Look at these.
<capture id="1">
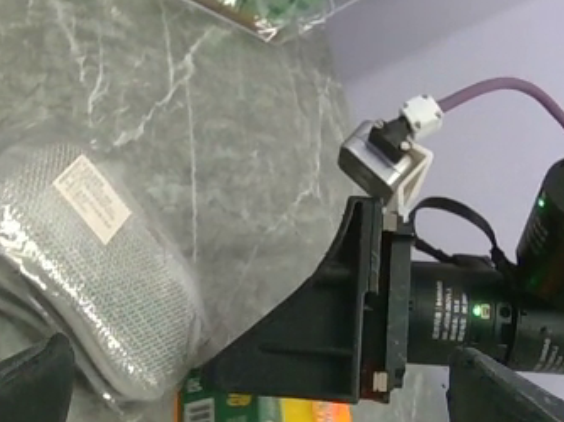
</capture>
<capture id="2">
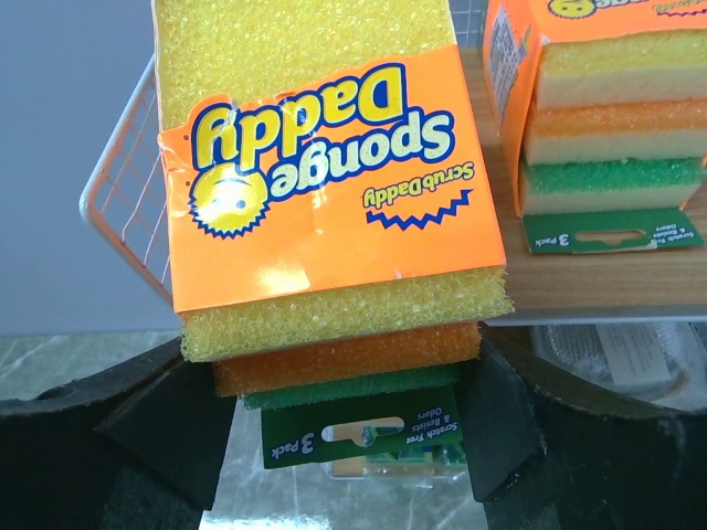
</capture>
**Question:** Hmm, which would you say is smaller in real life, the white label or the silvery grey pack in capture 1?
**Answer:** white label

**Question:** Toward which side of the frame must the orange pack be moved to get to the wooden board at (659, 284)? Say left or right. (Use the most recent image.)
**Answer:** right

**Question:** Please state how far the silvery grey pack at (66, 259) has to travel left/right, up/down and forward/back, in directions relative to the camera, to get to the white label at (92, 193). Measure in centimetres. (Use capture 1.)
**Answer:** right 0.5, up 3.4 and forward 2.3

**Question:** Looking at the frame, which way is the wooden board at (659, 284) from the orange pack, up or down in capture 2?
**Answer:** down

